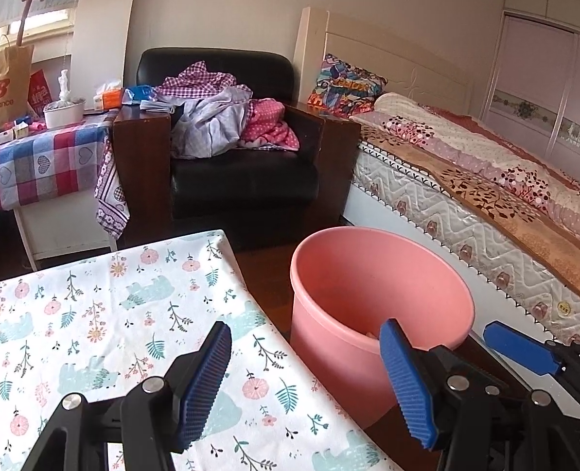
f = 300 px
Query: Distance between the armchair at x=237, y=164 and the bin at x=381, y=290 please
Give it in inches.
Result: They're about 29.8 in apart.
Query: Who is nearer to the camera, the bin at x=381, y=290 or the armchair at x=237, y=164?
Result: The bin is the nearer one.
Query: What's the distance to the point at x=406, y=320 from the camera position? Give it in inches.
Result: It's roughly 16.7 in from the lens.
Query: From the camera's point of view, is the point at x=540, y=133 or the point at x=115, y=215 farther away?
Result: The point at x=540, y=133 is further.
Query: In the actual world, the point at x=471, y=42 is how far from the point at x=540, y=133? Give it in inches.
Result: 43.4 in or so.
